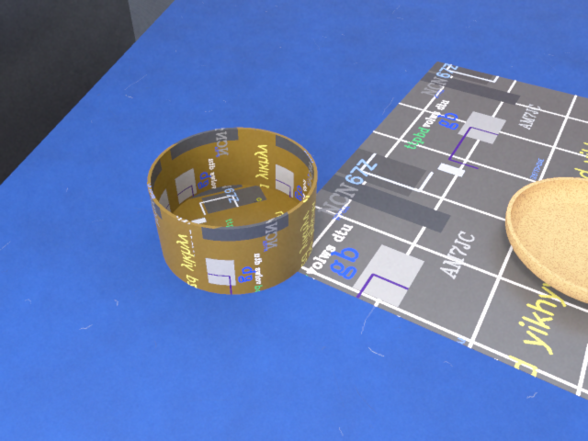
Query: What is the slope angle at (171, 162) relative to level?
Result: 89°.
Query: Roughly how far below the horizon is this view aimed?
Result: 41°.
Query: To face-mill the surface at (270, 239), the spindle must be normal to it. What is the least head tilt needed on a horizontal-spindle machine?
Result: 1°.
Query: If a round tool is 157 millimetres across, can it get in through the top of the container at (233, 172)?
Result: Nope.
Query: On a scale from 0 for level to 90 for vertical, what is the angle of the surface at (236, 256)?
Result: 89°.
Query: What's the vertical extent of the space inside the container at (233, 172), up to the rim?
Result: 44 millimetres.
